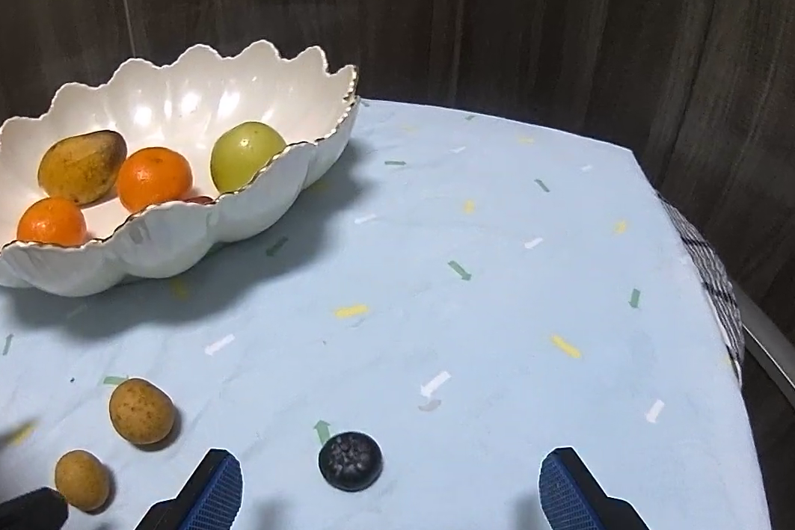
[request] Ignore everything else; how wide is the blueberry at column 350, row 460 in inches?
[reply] 0.9 in.
